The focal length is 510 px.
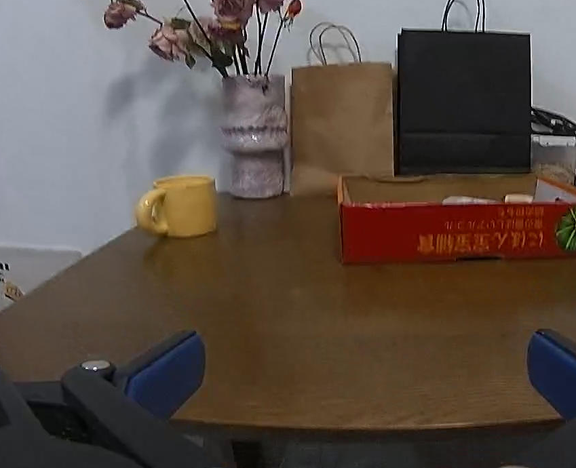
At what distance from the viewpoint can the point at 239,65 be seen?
36.91 inches

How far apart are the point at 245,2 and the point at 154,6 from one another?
33.8cm

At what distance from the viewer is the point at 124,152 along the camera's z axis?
1145mm

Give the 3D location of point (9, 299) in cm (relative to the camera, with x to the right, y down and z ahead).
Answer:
(-81.9, 19.5, 131.1)

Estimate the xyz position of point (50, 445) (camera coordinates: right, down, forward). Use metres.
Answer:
(-0.037, 0.032, 0.067)

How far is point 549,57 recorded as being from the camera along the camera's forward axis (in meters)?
0.916

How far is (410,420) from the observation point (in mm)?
290

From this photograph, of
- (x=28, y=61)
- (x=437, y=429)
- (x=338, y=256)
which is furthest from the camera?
(x=28, y=61)

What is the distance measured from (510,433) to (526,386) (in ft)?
0.159

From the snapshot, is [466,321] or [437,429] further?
[466,321]

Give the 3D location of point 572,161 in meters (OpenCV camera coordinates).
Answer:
(0.554, -0.141, 0.872)

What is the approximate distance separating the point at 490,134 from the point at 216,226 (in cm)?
52.8

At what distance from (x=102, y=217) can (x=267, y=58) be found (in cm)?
55.7

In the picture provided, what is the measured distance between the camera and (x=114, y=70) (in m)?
1.100

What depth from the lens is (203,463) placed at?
6.8 cm

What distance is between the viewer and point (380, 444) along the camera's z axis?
0.933ft

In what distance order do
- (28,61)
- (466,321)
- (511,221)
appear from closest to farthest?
1. (466,321)
2. (511,221)
3. (28,61)

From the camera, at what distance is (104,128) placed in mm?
1139

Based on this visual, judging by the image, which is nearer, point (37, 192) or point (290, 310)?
point (290, 310)

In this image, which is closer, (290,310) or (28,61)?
(290,310)

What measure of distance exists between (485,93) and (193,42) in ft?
1.847

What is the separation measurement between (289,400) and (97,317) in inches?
9.12

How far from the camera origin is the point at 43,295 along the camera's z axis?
51.7 cm
